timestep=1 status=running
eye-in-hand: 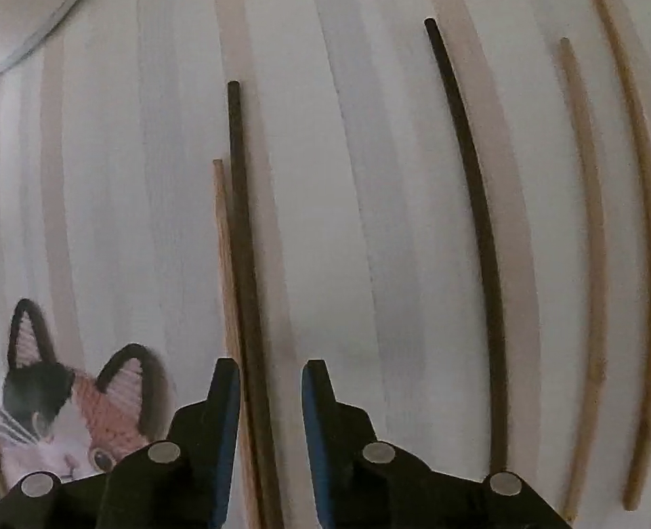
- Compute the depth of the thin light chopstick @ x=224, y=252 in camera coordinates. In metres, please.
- 0.152 m
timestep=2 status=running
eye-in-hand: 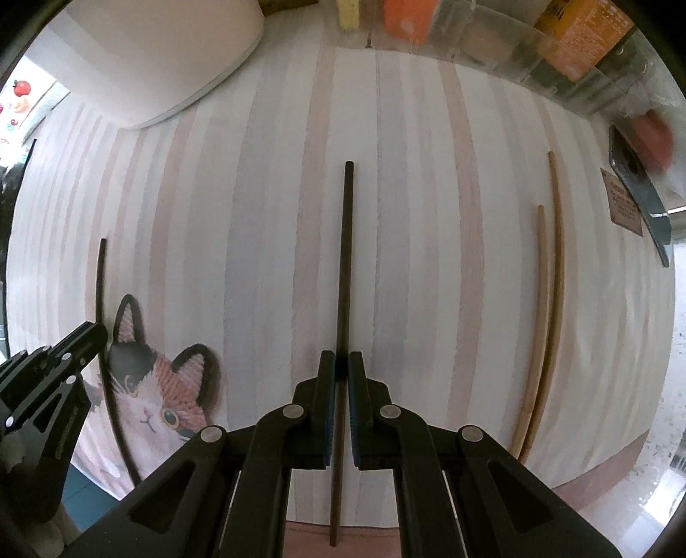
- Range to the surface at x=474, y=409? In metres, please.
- 0.144 m
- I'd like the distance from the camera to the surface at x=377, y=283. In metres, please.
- 0.146 m
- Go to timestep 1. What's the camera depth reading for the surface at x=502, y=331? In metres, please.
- 0.140 m
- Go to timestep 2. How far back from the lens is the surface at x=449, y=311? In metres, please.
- 0.145 m
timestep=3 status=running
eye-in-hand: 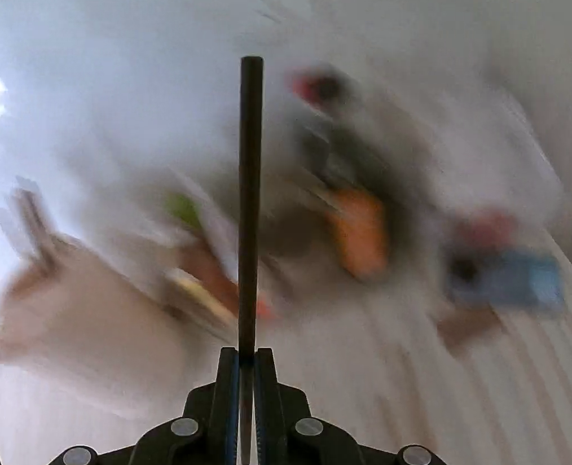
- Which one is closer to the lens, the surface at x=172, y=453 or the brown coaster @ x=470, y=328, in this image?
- The surface at x=172, y=453
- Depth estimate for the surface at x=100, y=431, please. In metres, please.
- 0.371 m
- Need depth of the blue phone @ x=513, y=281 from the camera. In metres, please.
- 0.346 m
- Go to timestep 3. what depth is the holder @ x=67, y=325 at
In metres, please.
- 0.246 m
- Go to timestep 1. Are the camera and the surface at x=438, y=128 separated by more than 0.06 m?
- Yes
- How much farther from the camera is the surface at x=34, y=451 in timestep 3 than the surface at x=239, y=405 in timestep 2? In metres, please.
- 0.214 m
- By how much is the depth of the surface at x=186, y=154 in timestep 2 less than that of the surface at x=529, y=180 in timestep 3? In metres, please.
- 0.135 m
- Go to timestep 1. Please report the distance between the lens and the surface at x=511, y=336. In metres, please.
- 0.139 m
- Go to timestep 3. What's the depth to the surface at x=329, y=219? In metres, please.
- 0.335 m
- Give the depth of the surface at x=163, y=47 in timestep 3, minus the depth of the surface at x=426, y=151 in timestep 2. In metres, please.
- 0.135 m
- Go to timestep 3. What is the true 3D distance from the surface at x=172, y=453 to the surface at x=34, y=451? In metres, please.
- 0.575 m
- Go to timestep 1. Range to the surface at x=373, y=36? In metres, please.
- 0.143 m
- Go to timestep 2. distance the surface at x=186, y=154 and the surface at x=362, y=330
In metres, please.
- 0.175 m
